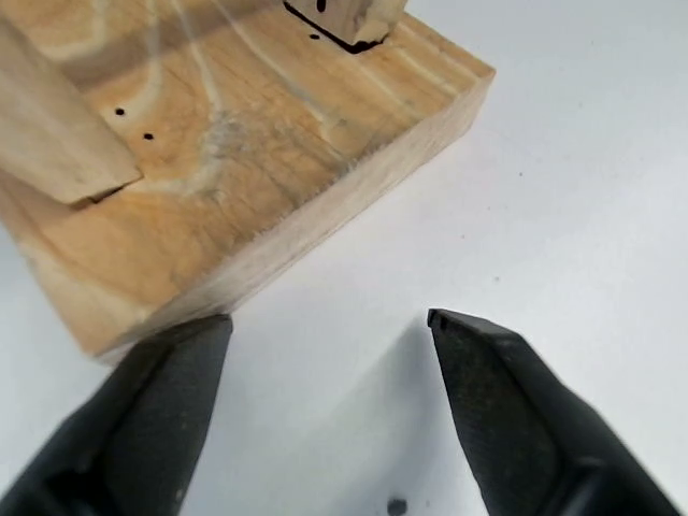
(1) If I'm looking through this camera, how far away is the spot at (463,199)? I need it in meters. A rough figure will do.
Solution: Close to 0.13 m.
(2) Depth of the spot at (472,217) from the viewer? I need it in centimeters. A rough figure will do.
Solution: Approximately 13 cm.
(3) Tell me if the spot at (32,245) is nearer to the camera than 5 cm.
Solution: no
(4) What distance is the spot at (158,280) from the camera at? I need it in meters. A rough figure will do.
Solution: Estimated at 0.08 m.
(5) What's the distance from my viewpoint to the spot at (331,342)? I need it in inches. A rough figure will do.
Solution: Around 4 in.
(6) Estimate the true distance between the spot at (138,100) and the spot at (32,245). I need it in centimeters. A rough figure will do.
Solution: Roughly 6 cm in a straight line.
